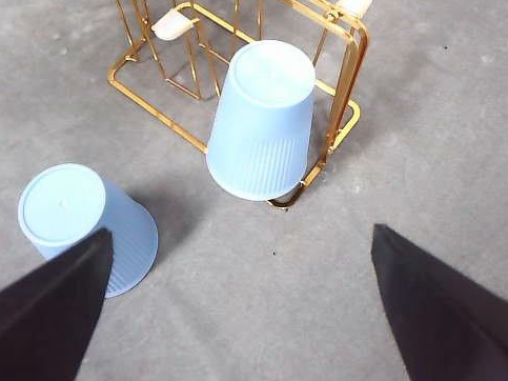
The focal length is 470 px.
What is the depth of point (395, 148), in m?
0.434
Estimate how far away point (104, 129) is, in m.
0.453
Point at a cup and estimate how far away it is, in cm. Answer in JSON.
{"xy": [258, 145], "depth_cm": 31.2}
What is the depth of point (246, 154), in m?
0.320
